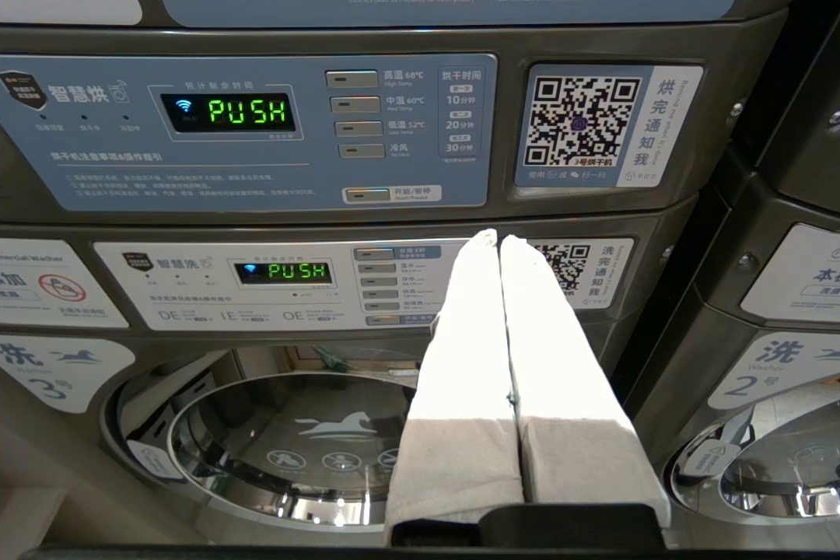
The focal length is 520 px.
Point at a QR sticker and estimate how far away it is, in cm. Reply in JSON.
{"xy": [584, 103], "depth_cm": 30.0}
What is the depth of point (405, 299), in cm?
41.4
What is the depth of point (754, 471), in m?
0.75
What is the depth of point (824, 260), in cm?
40.6
